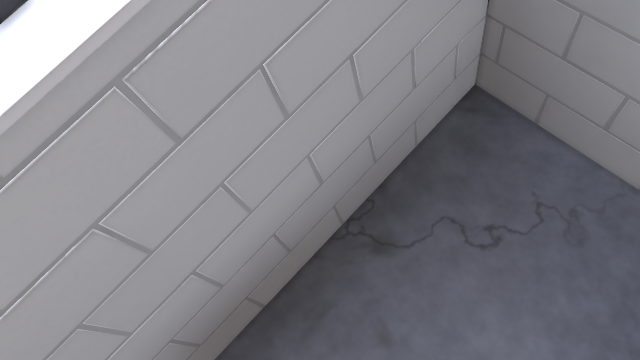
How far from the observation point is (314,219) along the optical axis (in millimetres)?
1788

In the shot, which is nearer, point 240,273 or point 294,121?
point 294,121

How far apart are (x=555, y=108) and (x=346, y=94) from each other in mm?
942

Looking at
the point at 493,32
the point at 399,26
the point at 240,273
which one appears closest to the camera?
the point at 399,26

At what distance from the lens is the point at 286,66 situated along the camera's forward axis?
3.599ft

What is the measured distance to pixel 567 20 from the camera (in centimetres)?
150.3

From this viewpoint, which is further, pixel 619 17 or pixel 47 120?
pixel 619 17

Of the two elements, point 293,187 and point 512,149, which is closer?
point 293,187

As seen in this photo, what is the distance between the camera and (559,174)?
1.961 m

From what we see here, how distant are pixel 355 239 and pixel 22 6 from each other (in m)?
1.507

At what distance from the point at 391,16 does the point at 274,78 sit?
399 millimetres

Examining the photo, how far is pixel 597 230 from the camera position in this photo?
73.20 inches

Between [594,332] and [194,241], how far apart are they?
1390 millimetres

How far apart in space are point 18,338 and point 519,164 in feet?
5.746

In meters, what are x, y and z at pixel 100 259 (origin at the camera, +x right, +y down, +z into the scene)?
(-0.453, 0.164, 1.046)

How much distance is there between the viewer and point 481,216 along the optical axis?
195.9 cm

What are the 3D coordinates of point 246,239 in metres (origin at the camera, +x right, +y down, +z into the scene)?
(-0.216, 0.175, 1.491)

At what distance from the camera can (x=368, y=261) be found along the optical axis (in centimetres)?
197.9

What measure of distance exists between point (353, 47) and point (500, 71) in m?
0.941

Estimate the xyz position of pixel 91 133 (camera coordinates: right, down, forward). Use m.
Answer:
(-0.371, -0.076, 0.824)

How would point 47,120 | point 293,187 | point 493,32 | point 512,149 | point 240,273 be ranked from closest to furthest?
point 47,120 < point 293,187 < point 240,273 < point 493,32 < point 512,149

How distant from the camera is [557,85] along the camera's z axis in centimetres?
176.7

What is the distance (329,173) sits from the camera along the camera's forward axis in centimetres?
163.1
